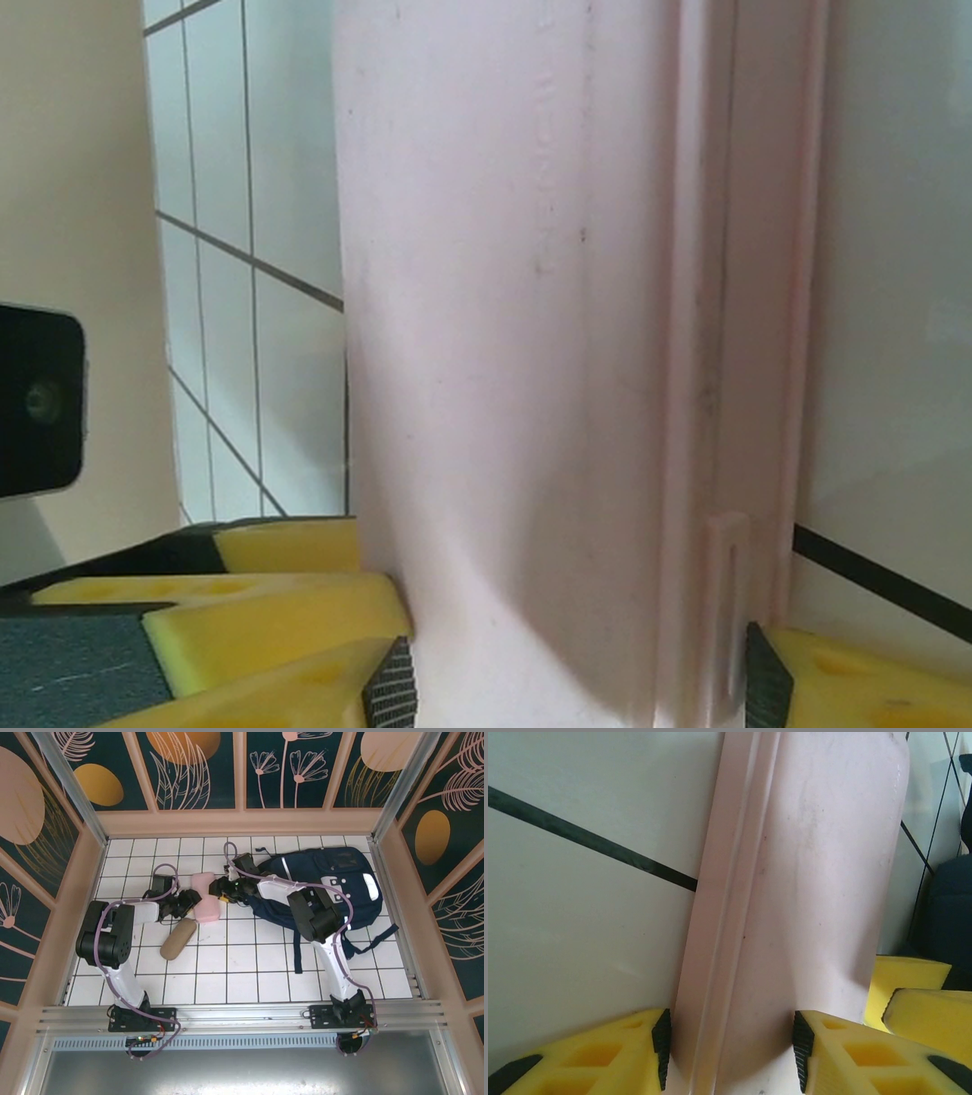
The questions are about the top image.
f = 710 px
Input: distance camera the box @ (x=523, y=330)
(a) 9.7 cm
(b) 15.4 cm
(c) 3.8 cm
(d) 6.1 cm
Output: (a) 9.7 cm
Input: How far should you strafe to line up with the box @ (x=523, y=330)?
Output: left: 0.7 cm
